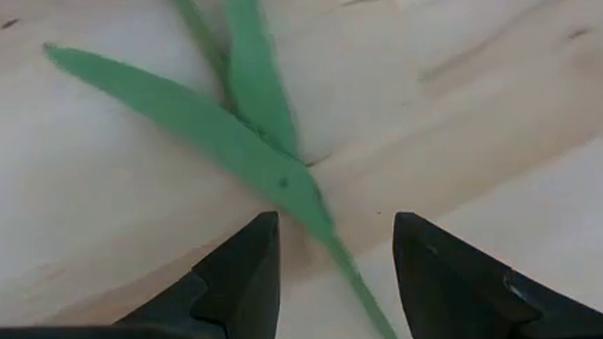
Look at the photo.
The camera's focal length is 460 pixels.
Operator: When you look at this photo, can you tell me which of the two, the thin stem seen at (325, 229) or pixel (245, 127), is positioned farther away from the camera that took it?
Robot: the thin stem seen at (325, 229)
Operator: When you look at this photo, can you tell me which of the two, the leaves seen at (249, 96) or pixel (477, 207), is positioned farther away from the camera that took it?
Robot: pixel (477, 207)
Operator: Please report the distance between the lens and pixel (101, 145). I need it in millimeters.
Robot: approx. 143 mm
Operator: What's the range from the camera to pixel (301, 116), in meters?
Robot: approx. 0.159 m
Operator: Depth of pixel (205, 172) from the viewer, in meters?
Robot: approx. 0.153 m
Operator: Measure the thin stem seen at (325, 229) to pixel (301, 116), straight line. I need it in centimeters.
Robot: approx. 4.2 cm
